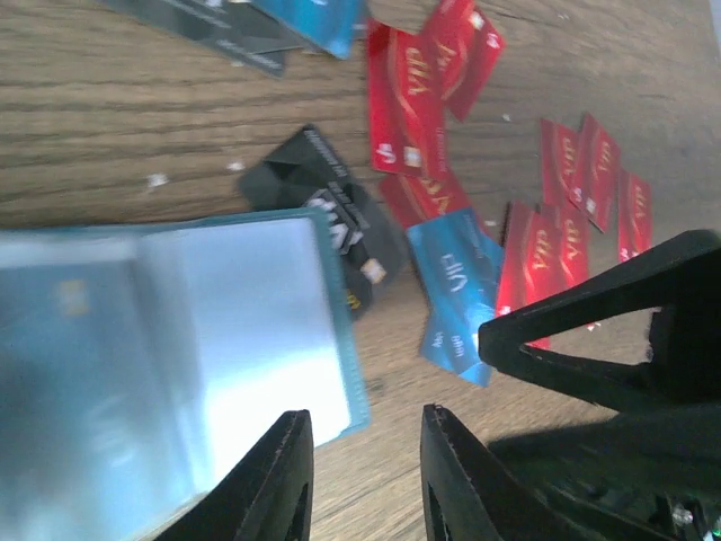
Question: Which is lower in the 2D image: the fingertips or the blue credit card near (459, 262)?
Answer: The fingertips are lower in the 2D image.

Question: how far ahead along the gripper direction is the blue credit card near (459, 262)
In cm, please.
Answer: The blue credit card near (459, 262): 16cm.

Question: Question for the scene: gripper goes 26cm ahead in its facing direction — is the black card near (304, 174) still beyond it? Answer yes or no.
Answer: No.

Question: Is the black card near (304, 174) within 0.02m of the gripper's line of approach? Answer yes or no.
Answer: No.

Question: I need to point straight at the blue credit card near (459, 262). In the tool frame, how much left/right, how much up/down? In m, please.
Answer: Shift 0.05m to the right and 0.03m down.

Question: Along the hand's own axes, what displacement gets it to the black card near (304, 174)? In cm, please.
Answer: Shift 3cm to the left, 3cm up and 14cm forward.

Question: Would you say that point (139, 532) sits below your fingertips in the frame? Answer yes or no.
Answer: Yes.

